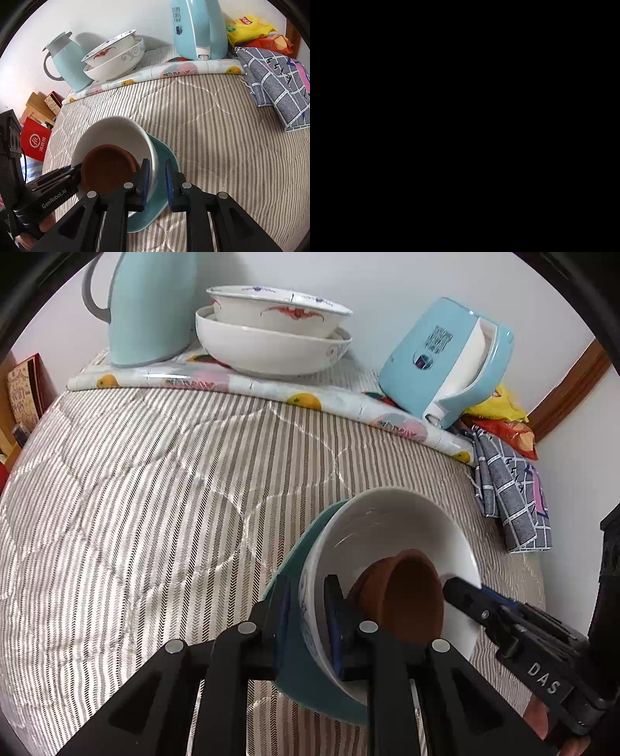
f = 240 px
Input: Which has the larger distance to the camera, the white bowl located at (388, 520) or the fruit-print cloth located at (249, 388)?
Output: the fruit-print cloth
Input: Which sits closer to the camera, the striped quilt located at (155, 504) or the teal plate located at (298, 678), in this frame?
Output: the teal plate
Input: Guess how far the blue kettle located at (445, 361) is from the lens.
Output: 21.6 cm
